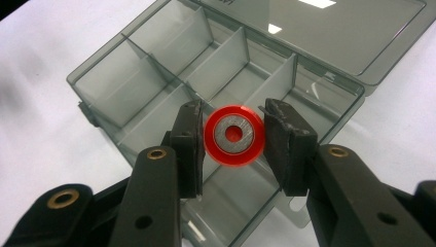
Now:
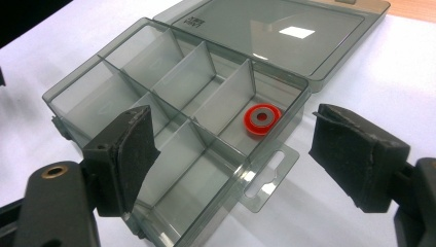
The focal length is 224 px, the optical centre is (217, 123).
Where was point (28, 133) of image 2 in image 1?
[50, 111]
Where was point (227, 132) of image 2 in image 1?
hidden
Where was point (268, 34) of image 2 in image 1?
[309, 17]
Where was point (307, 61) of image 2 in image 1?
[353, 53]
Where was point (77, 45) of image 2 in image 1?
[93, 15]
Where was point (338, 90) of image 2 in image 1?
[387, 90]
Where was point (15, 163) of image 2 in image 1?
[41, 142]
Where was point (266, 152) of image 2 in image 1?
hidden
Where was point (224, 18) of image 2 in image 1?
out of view
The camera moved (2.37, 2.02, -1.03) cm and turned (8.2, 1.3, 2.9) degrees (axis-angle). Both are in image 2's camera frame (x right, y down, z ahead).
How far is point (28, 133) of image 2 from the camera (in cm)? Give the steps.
Match in image 1: (50, 111)
Lens distortion: small
Without the rotation = (50, 111) rotated by (-8.2, -1.3, -2.9) degrees = (41, 152)
Disparity in y = 152 - 133 = 19 px
Pixels from centre = 152 - 123 = 29 px
Depth = (focal length * move down - pixels from centre * move ahead) / disparity = (224 * 2.02 - 29 * (-1.03)) / 19 = (452.48 - (-29.87)) / 19 = 482.35 / 19 = 25.4 cm
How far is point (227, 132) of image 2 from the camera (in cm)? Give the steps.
Match in image 1: hidden, so can't triangulate
Depth ≈ 18.5 cm
